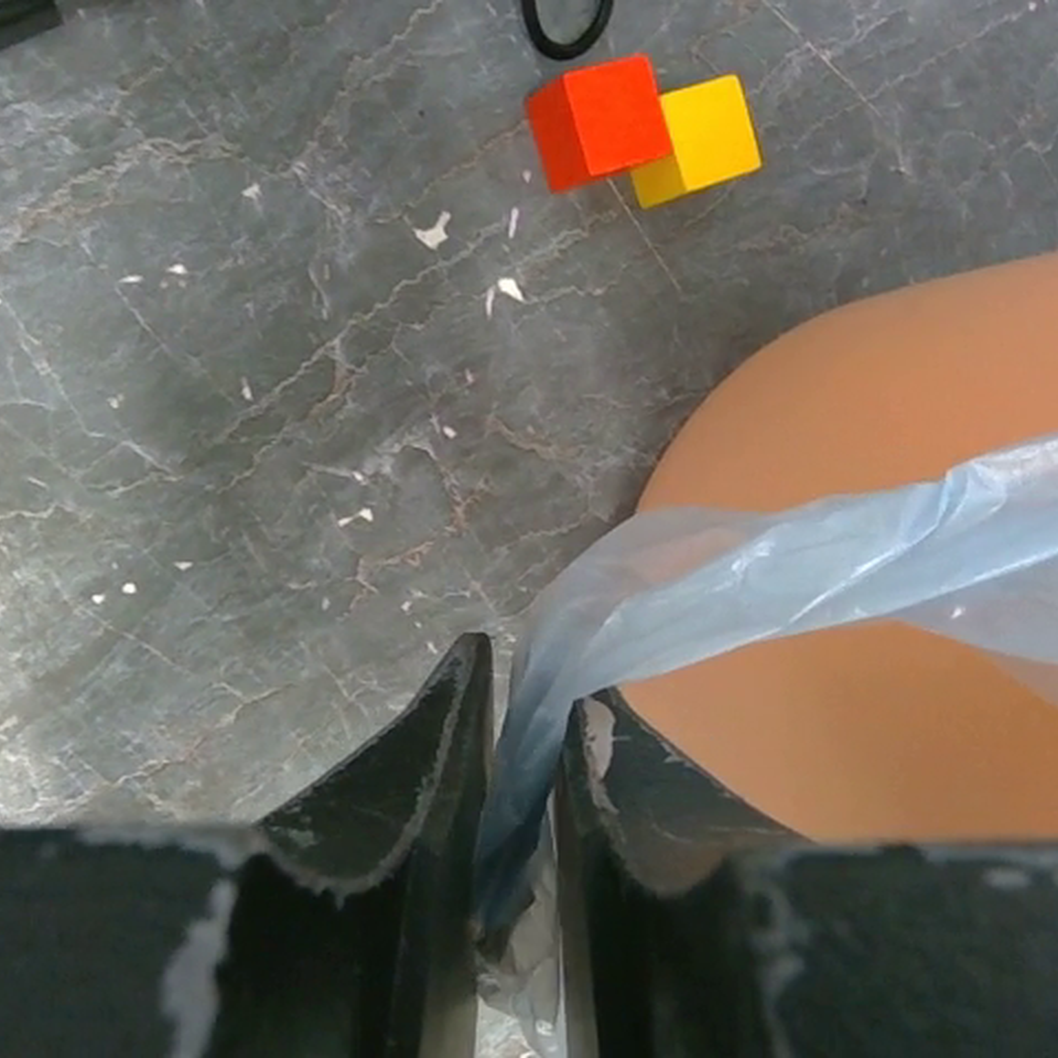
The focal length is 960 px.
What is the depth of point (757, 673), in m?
0.182
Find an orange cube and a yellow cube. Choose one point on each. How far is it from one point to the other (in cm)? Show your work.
Orange cube: at (596, 120), depth ≈ 23.7 cm
Yellow cube: at (713, 155), depth ≈ 25.0 cm
Offset across the image ≈ 3.2 cm
Depth offset = 25.0 - 23.7 = 1.3 cm
Total distance = √(offset across the image² + depth offset²) = √(3.2² + 1.3²) = 3.5 cm
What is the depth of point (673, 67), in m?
0.269
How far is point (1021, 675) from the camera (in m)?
0.135
